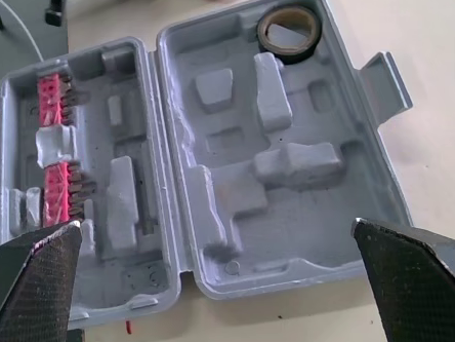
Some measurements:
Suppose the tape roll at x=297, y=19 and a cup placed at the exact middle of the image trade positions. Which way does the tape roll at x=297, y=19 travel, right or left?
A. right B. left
B
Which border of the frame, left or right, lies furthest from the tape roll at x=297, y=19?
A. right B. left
B
